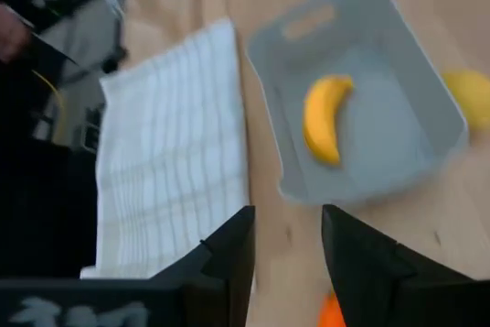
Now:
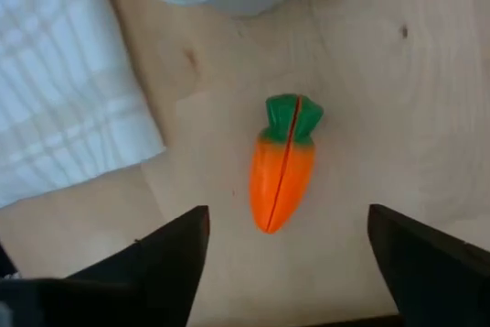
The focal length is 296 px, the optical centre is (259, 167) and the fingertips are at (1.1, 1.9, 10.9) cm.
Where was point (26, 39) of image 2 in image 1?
[195, 208]
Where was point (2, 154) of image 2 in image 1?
[145, 271]
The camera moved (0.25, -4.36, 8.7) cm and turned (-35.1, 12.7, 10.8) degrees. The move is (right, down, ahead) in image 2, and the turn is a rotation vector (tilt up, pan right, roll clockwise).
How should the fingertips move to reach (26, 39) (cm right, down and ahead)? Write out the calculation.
Same point in image 1: (195, 208)
Lens distortion: small
With the camera's turn undone = (195, 208) rotated by (35.1, -12.7, -10.8) degrees = (100, 33)
Shift in x = 100 - 26 = 74 px
Pixels from centre = 100 - 259 = -159 px
Depth = (focal length × move right - pixels from centre × move ahead) / shift = (296 × 0.25 - (-159) × 8.7) / 74 = (74 - (-1383.3)) / 74 = 1457.3 / 74 = 19.7 cm
Right of the camera ≈ -15.7 cm
Down from the camera ≈ -8.5 cm
Offset = (right, down, depth) - fingertips = (-15.7, -8.5, 19.7) - (1.1, 1.9, 10.9) = (-16.8, -10.4, 8.8) cm
Is that point where the fingertips would close? no
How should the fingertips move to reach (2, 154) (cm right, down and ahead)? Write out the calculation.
Same point in image 1: (145, 271)
Lens distortion: small
With the camera's turn undone = (145, 271) rotated by (35.1, -12.7, -10.8) degrees = (74, 113)
Shift in x = 74 - 2 = 72 px
Pixels from centre = 74 - 259 = -185 px
Depth = (focal length × move right - pixels from centre × move ahead) / shift = (296 × 0.25 - (-185) × 8.7) / 72 = (74 - (-1609.5)) / 72 = 1683.5 / 72 = 23.4 cm
Right of the camera ≈ -20.6 cm
Down from the camera ≈ -1.0 cm
Offset = (right, down, depth) - fingertips = (-20.6, -1.0, 23.4) - (1.1, 1.9, 10.9) = (-21.7, -2.9, 12.5) cm
Is that point where the fingertips would close? no
